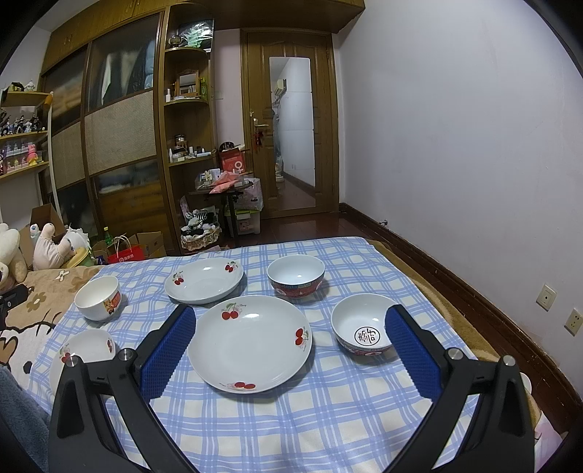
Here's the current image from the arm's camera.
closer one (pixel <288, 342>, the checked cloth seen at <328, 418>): the checked cloth seen at <328, 418>
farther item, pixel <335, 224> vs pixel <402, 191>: pixel <335, 224>
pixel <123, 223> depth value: 141 cm
